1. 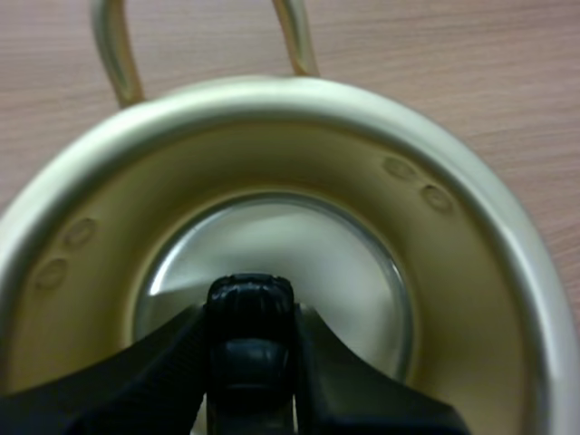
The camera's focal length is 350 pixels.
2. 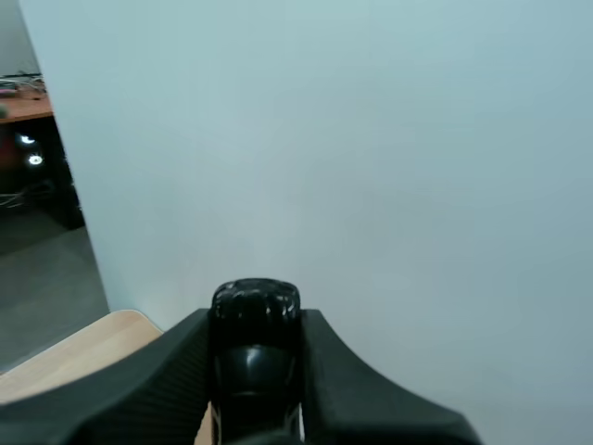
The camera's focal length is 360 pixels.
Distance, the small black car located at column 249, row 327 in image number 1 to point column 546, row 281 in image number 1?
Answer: The distance is about 8.7 centimetres.
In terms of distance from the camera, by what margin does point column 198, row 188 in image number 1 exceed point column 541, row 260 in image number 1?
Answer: Approximately 4.1 centimetres.
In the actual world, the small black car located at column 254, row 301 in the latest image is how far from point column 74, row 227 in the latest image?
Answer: They're about 248.6 centimetres apart.
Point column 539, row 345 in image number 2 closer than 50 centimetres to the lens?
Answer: yes
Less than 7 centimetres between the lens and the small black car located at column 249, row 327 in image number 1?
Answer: no
